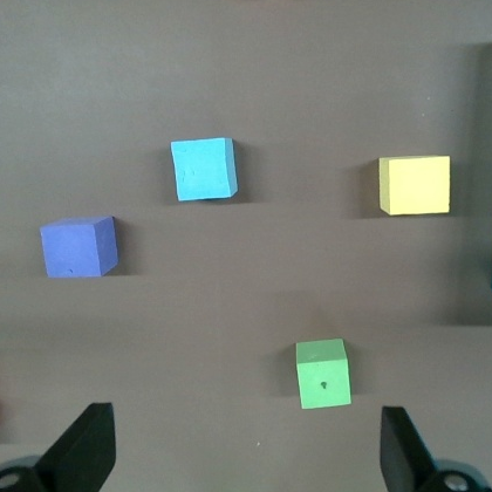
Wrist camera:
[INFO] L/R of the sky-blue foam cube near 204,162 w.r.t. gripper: Left.
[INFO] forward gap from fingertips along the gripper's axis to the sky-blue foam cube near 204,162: 0.34m.
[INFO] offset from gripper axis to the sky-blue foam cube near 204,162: 0.07m to the left / 0.12m up.
